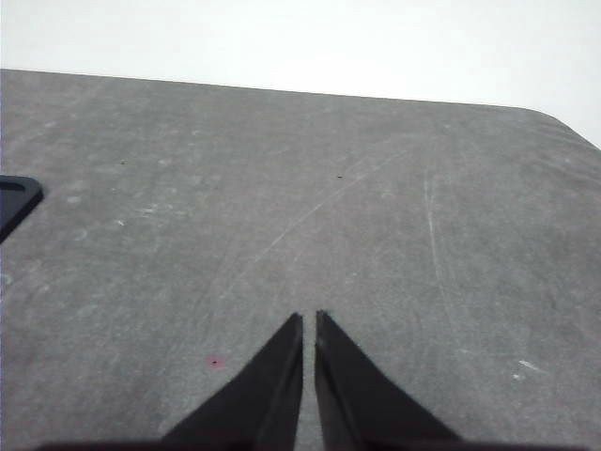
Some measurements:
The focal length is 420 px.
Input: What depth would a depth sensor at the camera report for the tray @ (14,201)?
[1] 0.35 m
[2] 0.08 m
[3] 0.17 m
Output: [1] 0.35 m
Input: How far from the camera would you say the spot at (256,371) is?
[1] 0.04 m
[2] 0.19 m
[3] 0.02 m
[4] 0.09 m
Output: [4] 0.09 m
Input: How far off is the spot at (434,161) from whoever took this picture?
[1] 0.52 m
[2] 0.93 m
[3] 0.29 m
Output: [1] 0.52 m
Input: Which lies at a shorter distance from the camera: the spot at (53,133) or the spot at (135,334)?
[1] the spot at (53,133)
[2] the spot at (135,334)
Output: [2] the spot at (135,334)
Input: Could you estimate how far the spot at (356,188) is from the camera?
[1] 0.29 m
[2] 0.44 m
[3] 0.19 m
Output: [2] 0.44 m
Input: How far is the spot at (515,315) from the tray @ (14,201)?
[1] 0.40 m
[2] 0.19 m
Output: [1] 0.40 m
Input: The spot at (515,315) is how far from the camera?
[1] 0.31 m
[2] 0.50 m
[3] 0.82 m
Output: [1] 0.31 m
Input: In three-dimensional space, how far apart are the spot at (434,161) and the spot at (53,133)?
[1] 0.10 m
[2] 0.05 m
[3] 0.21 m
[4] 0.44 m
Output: [4] 0.44 m
